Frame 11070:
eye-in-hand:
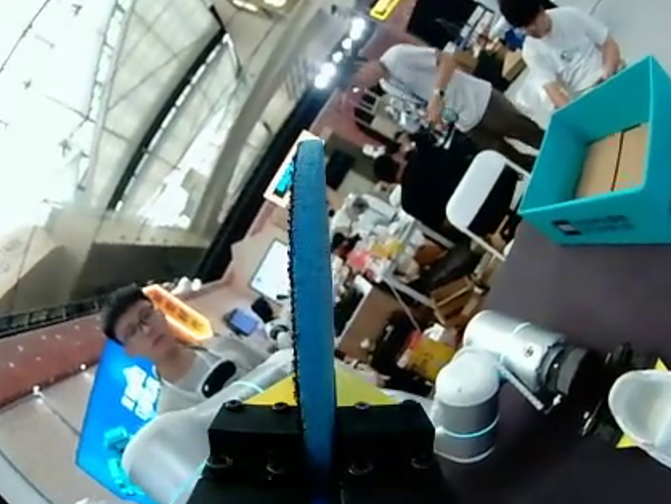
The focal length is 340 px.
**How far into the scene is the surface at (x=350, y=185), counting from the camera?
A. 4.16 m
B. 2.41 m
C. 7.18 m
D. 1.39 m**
C

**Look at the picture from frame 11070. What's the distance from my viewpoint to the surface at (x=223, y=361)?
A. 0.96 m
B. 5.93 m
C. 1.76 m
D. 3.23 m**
A

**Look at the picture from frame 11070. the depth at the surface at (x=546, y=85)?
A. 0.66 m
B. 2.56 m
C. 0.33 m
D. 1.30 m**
D

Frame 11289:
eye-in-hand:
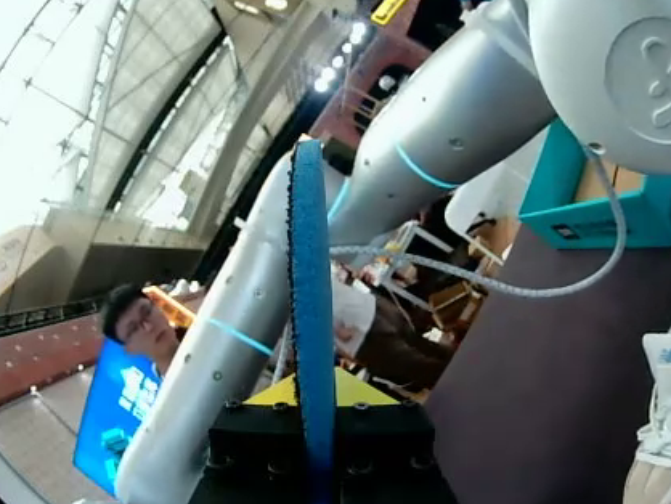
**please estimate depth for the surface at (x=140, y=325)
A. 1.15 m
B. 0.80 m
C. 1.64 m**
B

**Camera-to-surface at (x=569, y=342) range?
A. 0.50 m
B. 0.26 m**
A

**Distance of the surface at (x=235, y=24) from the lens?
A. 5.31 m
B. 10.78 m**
A

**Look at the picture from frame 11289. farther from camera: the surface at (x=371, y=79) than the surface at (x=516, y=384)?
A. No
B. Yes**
B

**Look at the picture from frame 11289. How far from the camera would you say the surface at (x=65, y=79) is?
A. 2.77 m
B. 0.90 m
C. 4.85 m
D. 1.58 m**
A

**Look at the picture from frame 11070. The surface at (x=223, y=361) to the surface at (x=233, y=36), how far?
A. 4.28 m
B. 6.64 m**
B

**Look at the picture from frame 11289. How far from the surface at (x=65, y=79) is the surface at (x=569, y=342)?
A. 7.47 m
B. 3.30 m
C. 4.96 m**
C

